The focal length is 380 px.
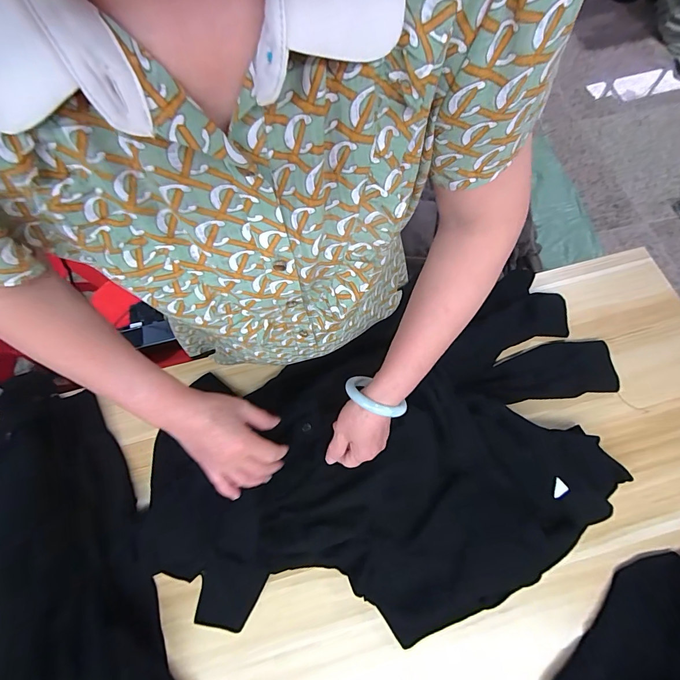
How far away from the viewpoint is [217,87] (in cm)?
18.1

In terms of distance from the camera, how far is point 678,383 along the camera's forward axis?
1.883 feet

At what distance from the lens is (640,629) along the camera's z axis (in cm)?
45.1

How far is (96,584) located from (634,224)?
2.091 meters

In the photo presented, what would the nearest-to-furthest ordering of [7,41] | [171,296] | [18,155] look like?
1. [7,41]
2. [18,155]
3. [171,296]

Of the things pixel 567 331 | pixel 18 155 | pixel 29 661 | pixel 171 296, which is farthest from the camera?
pixel 567 331

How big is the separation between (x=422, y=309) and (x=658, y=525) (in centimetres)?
46.7

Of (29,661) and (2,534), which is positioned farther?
(2,534)

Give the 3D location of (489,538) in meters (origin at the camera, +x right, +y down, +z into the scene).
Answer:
(0.187, 0.247, 0.470)

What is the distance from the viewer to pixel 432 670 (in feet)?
1.482

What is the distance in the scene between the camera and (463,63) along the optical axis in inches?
7.59

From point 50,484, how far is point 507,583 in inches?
23.60

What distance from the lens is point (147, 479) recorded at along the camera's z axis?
21.54 inches

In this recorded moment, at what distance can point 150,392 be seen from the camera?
36.4 centimetres

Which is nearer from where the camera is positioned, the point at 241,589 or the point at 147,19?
the point at 147,19

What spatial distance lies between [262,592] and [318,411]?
9.82 inches

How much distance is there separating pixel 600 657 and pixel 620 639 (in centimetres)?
3.2

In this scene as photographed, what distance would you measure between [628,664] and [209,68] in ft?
2.261

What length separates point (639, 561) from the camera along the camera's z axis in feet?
1.623

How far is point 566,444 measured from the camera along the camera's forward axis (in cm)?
48.1

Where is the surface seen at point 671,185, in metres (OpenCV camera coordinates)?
(1.457, -0.677, 1.653)

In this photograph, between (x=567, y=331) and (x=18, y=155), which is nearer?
(x=18, y=155)

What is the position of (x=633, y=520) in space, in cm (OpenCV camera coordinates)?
(39.7, 24.5, 51.0)
